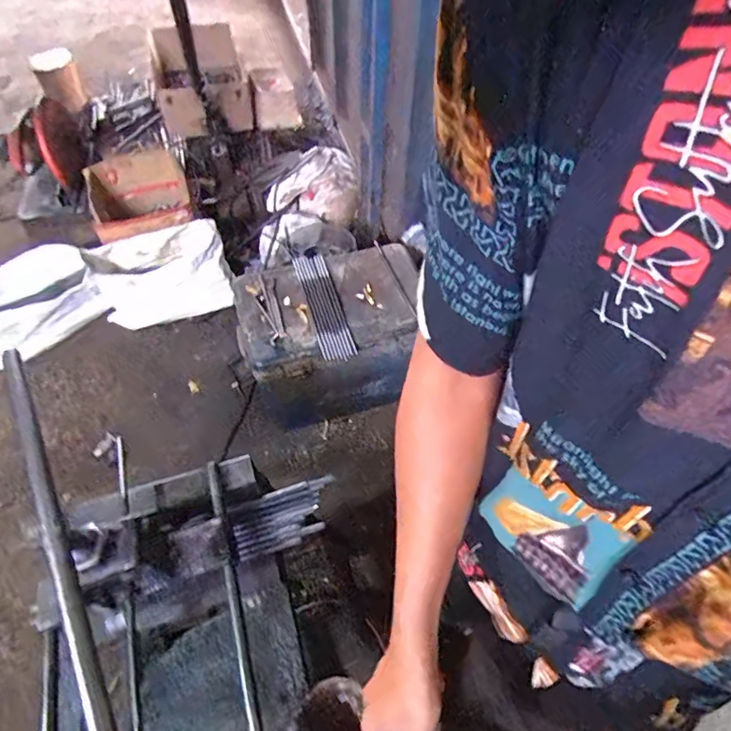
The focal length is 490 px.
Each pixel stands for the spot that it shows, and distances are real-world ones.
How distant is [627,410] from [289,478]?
4.277ft

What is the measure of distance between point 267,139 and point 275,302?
1.230 meters

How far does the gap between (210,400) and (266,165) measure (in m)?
1.058

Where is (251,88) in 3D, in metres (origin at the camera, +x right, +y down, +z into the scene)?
(-0.505, -1.224, 2.185)

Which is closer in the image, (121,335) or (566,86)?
(566,86)

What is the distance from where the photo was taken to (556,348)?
25.4 centimetres

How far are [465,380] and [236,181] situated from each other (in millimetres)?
2010

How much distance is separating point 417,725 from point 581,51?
457 millimetres

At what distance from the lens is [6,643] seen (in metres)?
1.147

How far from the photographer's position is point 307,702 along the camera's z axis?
0.586 meters

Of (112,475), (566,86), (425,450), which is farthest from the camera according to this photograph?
(112,475)

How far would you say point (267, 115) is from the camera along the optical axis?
2.204 meters

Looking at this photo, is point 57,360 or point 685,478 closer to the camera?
point 685,478

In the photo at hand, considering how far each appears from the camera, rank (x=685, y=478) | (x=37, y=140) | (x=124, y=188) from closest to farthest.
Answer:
(x=685, y=478), (x=124, y=188), (x=37, y=140)

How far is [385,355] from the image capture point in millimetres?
1286

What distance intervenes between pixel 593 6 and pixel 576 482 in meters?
0.233

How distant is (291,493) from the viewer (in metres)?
0.717

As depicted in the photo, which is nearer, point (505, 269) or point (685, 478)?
point (685, 478)

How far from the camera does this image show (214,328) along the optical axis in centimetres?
164.6

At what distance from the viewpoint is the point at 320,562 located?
69.1cm

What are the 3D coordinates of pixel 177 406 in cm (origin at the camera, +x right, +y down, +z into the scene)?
(-59.8, 13.0, 157.4)

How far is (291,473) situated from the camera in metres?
1.453

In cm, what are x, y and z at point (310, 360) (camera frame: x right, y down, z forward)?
(-13.5, -1.2, 121.3)
